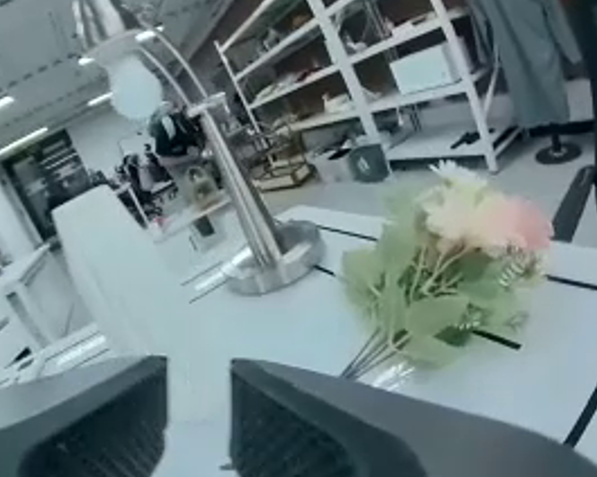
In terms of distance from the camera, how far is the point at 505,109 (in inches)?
86.77

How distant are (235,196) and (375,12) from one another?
2881 millimetres

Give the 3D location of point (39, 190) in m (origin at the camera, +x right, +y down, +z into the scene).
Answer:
(-3.184, -0.546, 3.390)

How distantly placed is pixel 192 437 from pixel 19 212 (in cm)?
459.9

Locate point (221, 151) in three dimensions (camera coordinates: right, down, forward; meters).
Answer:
(-0.093, -0.109, 0.411)

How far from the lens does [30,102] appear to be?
3082 millimetres

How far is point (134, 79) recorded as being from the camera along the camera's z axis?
25.0cm

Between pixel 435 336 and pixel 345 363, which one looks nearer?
pixel 435 336

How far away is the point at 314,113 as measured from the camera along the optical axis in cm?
382.4

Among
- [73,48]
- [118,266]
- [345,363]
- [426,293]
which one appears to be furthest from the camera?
[73,48]

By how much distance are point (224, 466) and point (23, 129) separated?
4.606 meters

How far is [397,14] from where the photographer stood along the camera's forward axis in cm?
250.0

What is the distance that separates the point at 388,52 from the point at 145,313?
306.3 cm

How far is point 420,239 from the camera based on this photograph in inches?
10.12

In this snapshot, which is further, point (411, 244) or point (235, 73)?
point (235, 73)

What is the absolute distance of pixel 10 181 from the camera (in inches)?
128.22

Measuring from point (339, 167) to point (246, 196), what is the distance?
2.728 m

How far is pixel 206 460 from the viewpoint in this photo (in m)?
0.231

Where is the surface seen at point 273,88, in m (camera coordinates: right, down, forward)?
(-0.223, -1.684, 3.652)

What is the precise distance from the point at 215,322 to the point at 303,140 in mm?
4129

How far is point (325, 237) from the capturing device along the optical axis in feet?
1.609

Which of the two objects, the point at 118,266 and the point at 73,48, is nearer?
the point at 118,266

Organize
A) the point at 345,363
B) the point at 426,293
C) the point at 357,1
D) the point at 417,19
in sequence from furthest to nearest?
1. the point at 357,1
2. the point at 417,19
3. the point at 345,363
4. the point at 426,293
